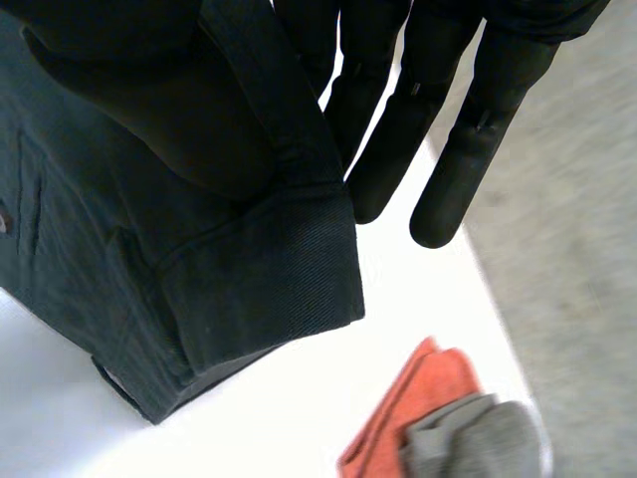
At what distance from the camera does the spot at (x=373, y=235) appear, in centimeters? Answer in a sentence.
In camera coordinates, the spot at (x=373, y=235) has a depth of 53.8 centimeters.
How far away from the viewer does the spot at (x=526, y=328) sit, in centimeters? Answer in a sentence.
The depth of the spot at (x=526, y=328) is 65.9 centimeters.
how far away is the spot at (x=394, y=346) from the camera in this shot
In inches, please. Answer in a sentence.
In this image, the depth of the spot at (x=394, y=346) is roughly 18.9 inches.
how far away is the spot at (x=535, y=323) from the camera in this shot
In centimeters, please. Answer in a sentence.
From the lens, the spot at (x=535, y=323) is about 64.8 centimeters away.
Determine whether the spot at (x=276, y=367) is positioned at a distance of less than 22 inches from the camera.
yes
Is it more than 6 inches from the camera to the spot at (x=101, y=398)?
yes
